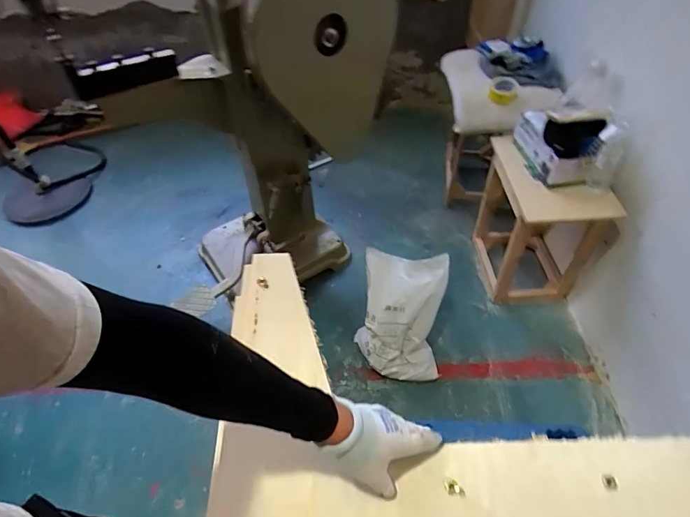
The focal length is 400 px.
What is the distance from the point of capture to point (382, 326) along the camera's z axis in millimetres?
1399

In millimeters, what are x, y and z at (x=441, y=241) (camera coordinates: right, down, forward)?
(450, -81, 1851)

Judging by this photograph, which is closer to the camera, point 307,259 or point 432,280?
point 432,280

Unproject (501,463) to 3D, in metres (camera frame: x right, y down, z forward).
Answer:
(0.206, 0.271, 0.526)

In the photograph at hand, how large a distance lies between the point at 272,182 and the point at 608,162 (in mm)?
1060

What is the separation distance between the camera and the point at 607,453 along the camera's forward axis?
519mm

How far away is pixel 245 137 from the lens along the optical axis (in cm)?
127.9

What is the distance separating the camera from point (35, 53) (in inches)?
84.65

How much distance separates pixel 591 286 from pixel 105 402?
1.789 metres

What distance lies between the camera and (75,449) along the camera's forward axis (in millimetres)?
1329

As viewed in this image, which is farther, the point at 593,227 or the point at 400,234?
the point at 400,234

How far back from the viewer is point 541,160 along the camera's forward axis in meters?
1.280

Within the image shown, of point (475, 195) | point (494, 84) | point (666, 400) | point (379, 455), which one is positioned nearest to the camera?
point (379, 455)

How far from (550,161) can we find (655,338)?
2.127 feet

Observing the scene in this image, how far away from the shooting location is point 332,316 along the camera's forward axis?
158.0 cm

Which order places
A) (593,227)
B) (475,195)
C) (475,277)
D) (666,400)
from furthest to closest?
(475,195), (475,277), (593,227), (666,400)

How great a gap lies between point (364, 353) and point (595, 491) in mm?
959

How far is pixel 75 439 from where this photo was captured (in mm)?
1345

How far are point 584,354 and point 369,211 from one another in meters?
1.046

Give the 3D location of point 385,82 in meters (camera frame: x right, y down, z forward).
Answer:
(0.240, -1.052, 2.380)

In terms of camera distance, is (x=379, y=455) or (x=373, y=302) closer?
(x=379, y=455)

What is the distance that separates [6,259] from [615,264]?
5.249ft

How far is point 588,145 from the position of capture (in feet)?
4.129
